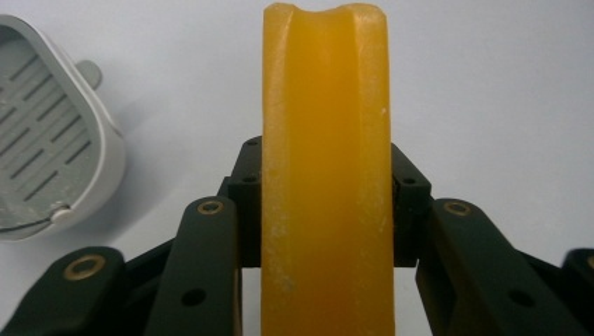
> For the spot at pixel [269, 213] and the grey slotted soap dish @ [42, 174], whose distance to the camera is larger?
the grey slotted soap dish @ [42, 174]
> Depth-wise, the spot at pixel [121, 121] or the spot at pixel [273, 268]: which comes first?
the spot at pixel [273, 268]
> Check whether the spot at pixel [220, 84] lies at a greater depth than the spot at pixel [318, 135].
yes
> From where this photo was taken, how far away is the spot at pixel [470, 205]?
7.9 cm
